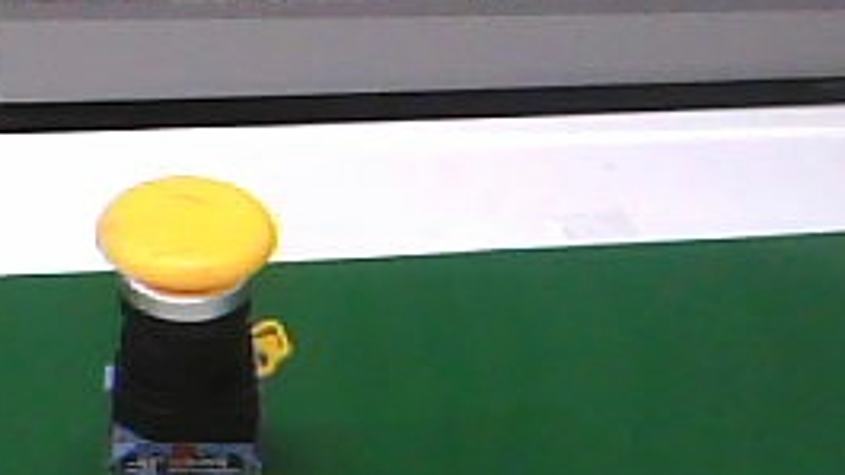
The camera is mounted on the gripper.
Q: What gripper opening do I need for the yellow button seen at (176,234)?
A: Close to 3.8cm.
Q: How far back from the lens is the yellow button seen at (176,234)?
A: About 32.8cm from the camera.
